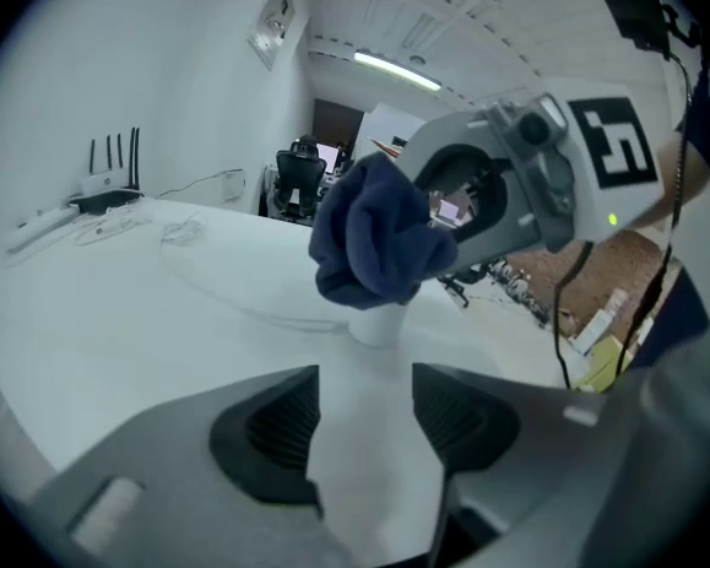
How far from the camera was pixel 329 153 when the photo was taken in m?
2.093

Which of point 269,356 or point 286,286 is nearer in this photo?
point 269,356

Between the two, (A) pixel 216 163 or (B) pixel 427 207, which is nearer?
(B) pixel 427 207

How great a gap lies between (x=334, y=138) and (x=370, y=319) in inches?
228.52

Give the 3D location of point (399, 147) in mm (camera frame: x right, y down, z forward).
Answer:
(327, -1019, 1158)

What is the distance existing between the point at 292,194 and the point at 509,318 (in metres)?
3.194

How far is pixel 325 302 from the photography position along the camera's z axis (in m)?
0.270

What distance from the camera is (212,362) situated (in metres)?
0.145

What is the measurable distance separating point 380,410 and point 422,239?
0.160m

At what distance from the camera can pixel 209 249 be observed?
0.283 metres

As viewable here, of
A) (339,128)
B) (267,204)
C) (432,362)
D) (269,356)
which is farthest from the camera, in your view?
(339,128)

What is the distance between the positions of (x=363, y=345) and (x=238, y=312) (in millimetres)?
159

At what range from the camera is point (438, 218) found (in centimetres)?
227.8

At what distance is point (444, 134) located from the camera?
94 mm

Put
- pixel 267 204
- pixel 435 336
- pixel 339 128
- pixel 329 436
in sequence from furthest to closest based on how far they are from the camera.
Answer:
pixel 339 128, pixel 267 204, pixel 435 336, pixel 329 436

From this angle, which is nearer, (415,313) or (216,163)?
(415,313)

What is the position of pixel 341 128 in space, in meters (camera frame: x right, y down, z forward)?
(-0.392, -4.203, 4.036)

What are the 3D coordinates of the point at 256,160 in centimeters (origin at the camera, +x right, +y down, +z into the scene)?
(-84.7, -104.9, 128.1)

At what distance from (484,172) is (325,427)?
23.6cm

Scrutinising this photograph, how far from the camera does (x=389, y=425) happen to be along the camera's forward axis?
0.481ft

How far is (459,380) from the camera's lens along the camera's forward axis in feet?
0.159

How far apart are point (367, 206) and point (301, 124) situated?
4.290 m

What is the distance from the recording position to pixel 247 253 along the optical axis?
313 millimetres
